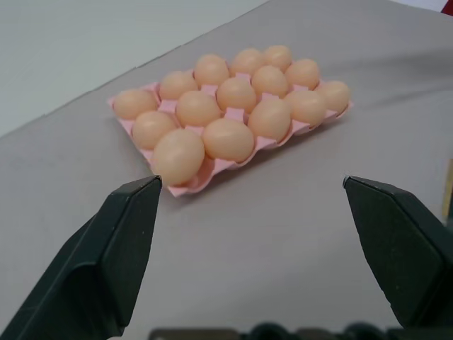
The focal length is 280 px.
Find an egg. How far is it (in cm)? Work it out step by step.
Position in the image: (228, 141)
Opposite edges: (202, 135), (253, 144)
Size in the image = sqrt((253 - 202)^2 + (144 - 135)^2) = 52 px
Physical size ≈ 4.4 cm
Depth = focal length * physical size / size in the image = 280 * 4.4 / 52 = 23.7 cm
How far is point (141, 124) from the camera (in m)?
0.228
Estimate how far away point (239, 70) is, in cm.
31.0
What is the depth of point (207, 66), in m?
0.292
